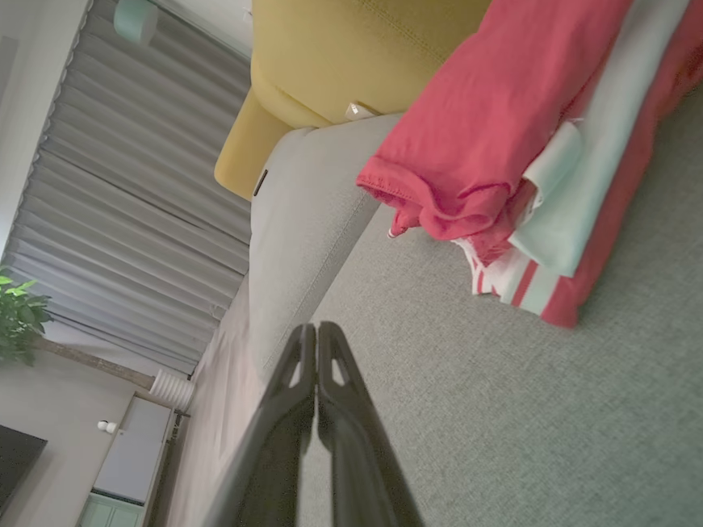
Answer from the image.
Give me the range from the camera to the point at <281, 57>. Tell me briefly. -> It's roughly 105.5 centimetres from the lens.
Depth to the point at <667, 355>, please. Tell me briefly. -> Depth: 14.0 centimetres.
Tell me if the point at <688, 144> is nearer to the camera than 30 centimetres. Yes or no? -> yes
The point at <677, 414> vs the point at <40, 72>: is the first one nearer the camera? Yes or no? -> yes
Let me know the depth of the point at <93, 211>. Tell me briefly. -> It's roughly 348.9 centimetres from the lens.
